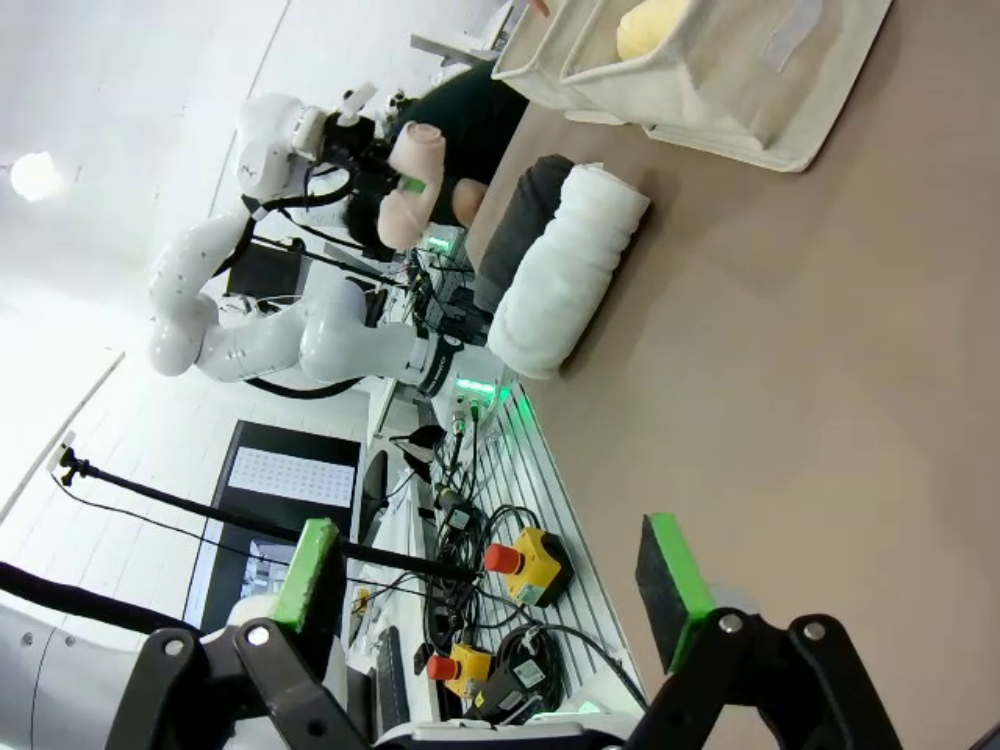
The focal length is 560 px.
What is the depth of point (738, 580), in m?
0.291
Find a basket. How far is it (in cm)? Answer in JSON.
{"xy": [735, 110], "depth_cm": 30.4}
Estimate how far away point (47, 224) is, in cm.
373.7
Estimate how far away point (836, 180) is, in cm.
29.5
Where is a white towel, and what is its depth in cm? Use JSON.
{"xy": [563, 264], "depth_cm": 50.8}
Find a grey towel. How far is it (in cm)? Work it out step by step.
Location: (516, 211)
Endpoints: (483, 310), (556, 156)
Size in the image = √((556 − 483)² + (310 − 156)²) = 170 px
Real size ≈ 21.7 cm
Distance from the camera = focal length × real size ÷ size in the image = 560 × 21.7 ÷ 170 = 71.5 cm
